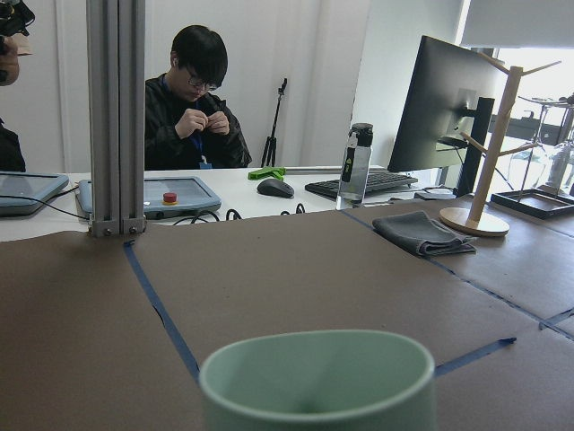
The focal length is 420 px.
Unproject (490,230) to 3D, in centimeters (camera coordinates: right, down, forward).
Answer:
(36.7, 2.2, 75.5)

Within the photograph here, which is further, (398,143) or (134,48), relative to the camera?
(398,143)

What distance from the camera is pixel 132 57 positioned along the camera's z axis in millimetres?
496

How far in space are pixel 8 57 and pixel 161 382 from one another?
1225mm

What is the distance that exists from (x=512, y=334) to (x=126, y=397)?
0.395m

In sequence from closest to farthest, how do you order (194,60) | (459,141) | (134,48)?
(134,48) < (459,141) < (194,60)

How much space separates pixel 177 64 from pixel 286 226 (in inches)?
41.28

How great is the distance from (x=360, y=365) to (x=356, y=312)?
0.304 metres

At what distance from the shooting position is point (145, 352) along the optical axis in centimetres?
36.0

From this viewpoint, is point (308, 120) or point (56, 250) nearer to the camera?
point (56, 250)

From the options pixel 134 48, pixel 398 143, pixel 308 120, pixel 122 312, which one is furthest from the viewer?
pixel 308 120

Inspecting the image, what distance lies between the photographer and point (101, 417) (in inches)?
11.45

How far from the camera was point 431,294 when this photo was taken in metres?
0.522

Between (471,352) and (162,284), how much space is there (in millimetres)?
334

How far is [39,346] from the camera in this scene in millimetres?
351

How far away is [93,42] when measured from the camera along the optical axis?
473 millimetres

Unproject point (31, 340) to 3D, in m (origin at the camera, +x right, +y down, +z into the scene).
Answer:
(-0.219, 0.105, 0.357)

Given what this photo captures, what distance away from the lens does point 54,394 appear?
1.000ft

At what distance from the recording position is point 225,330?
1.320ft

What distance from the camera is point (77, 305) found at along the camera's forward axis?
412 mm

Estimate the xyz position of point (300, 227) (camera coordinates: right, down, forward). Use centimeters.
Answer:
(2.2, 1.6, 69.0)

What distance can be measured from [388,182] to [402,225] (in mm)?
696

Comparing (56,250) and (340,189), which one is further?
(340,189)
